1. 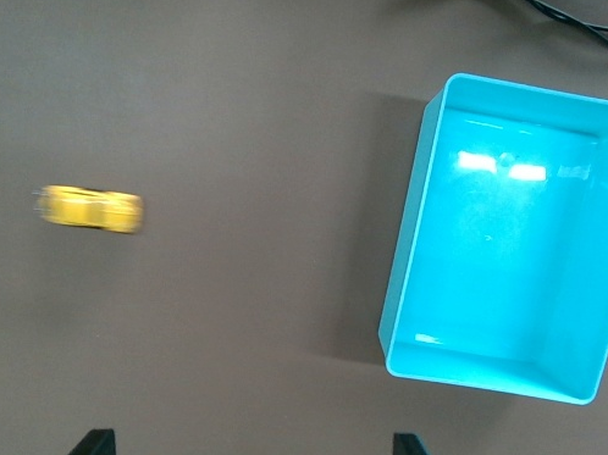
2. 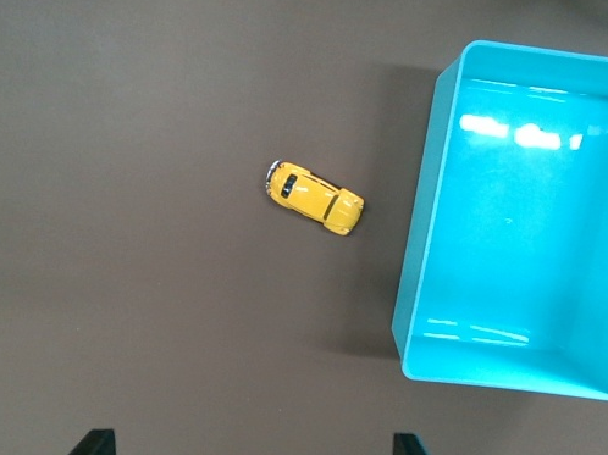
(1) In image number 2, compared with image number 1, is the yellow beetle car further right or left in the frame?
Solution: Right.
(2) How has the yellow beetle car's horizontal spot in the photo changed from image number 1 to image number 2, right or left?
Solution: Right.
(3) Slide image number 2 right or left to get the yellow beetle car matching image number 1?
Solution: Left.
